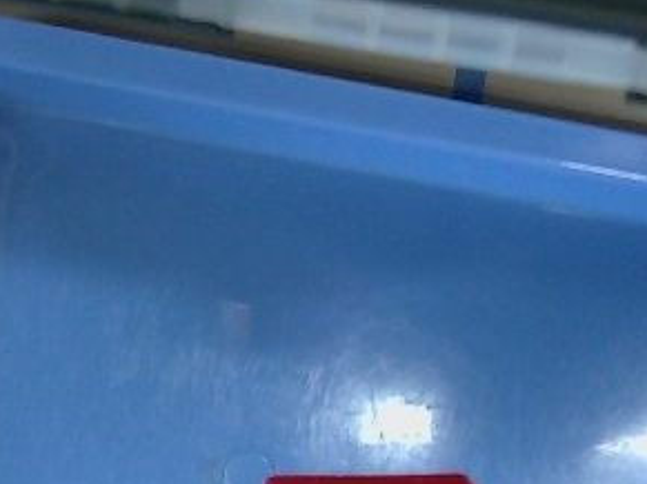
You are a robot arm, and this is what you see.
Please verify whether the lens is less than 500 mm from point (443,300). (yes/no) Yes.
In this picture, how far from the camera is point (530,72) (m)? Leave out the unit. 0.177
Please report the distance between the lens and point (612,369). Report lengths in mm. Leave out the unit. 341
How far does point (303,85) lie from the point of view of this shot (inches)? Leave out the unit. 12.0
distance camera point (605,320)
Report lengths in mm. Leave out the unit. 340
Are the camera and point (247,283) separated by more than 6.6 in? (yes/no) Yes.
